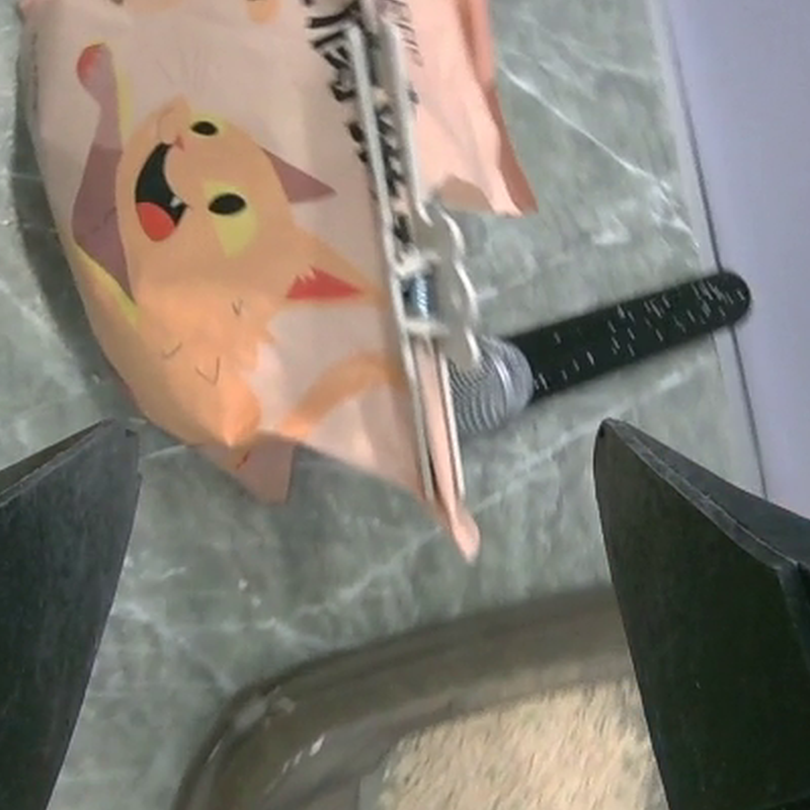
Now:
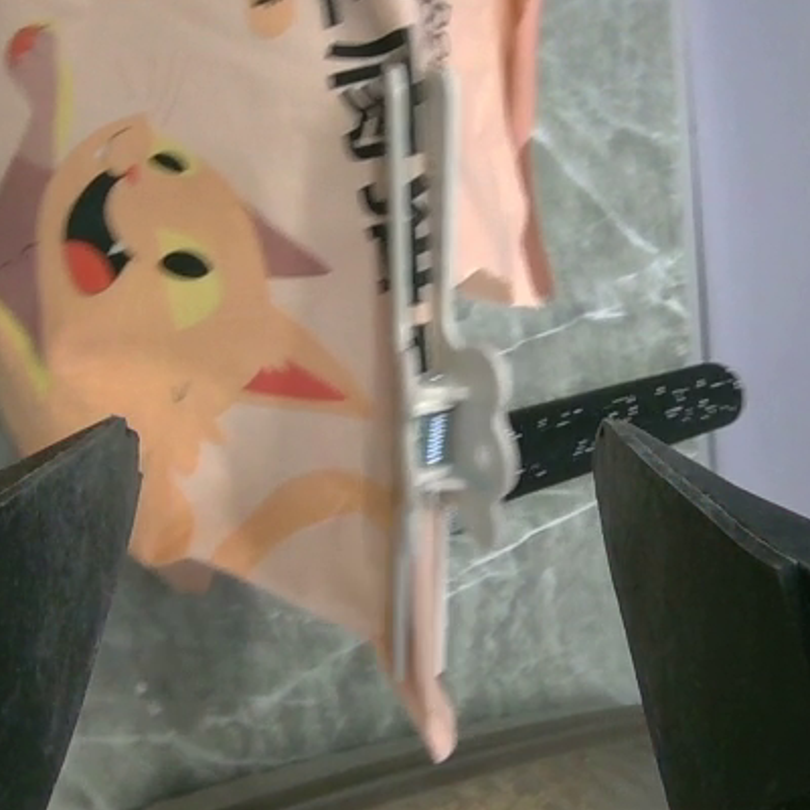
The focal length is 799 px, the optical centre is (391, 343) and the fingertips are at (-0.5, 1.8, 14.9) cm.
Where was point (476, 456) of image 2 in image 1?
[451, 301]
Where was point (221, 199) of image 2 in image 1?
[246, 149]
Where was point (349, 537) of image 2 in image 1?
[380, 402]
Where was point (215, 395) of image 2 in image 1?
[264, 305]
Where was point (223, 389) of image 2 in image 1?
[269, 299]
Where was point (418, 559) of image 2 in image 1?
[425, 395]
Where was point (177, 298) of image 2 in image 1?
[224, 232]
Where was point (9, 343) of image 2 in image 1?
[105, 289]
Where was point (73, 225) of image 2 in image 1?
[141, 189]
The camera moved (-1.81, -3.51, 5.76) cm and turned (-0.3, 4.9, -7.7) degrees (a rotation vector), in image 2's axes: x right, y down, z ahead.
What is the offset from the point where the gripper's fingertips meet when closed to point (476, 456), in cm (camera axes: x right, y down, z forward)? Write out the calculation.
Match in image 1: (451, 301)
Lens distortion: small
Corrected for the turn = (451, 301) rotated by (0.3, -4.9, 7.7) degrees = (388, 301)
Parallax in y = 301 - 456 = -155 px
Pixels from centre = 301 - 343 = -42 px
Depth = (focal length · move down - pixels from centre · move ahead) / parallax = (799 · (-3.51) - (-42) · 5.76) / (-155) = (-2804.49 - (-241.92)) / (-155) = -2562.57 / (-155) = 16.5 cm
Right of the camera = (x - centre x) · depth / focal length = (476 - 391) · 16.5 / 799 = 1.8 cm
Down from the camera = (y - centre y) · depth / focal length = (456 - 343) · 16.5 / 799 = 2.3 cm
Offset = (right, down, depth) - fingertips = (1.8, 2.3, 16.5) - (-0.5, 1.8, 14.9) = (2.3, 0.5, 1.6) cm
Between the fingers? maybe
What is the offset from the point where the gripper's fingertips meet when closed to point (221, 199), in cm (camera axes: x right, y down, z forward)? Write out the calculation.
Match in image 1: (246, 149)
Lens distortion: small
Corrected for the turn = (246, 149) rotated by (0.3, -4.9, 7.7) degrees = (202, 118)
Parallax in y = 118 - 199 = -81 px
Pixels from centre = 118 - 343 = -225 px
Depth = (focal length · move down - pixels from centre · move ahead) / parallax = (799 · (-3.51) - (-225) · 5.76) / (-81) = (-2804.49 - (-1296)) / (-81) = -1508.49 / (-81) = 18.6 cm
Right of the camera = (x - centre x) · depth / focal length = (221 - 391) · 18.6 / 799 = -4.0 cm
Down from the camera = (y - centre y) · depth / focal length = (199 - 343) · 18.6 / 799 = -3.4 cm
Offset = (right, down, depth) - fingertips = (-4.0, -3.4, 18.6) - (-0.5, 1.8, 14.9) = (-3.5, -5.2, 3.7) cm
Between the fingers? no
